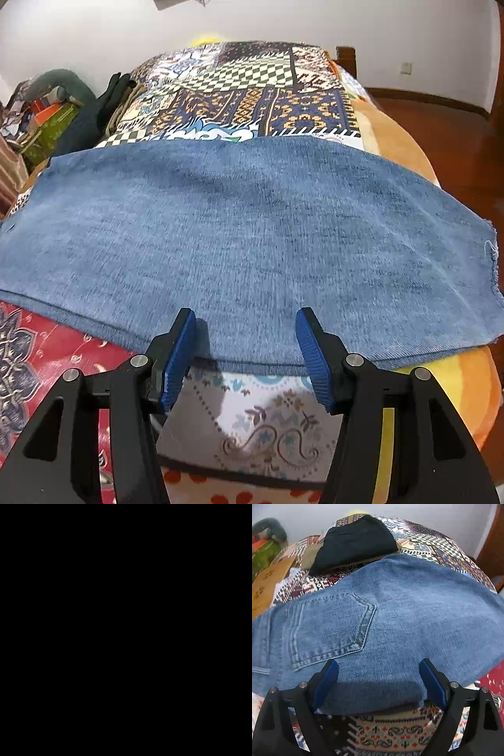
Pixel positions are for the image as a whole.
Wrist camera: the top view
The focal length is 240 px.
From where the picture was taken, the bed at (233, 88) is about 32.0 cm away.
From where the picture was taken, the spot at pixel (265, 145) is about 18.1 cm away.
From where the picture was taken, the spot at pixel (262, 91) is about 29.3 cm away.
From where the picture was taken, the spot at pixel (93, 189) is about 19.6 cm away.
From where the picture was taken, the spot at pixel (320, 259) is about 13.7 cm away.
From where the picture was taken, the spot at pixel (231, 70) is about 38.8 cm away.
